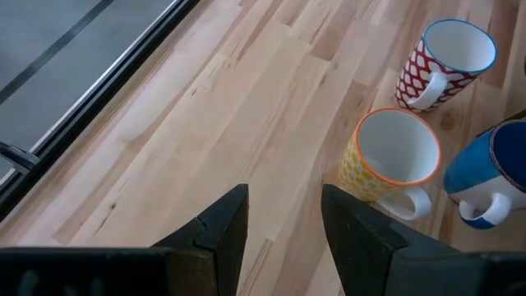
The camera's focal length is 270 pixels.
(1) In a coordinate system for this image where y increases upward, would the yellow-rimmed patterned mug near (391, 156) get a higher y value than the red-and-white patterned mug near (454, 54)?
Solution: No
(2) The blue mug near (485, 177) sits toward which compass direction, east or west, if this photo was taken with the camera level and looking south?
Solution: West
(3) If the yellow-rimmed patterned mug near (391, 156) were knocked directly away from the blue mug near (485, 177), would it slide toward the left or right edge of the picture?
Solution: Left
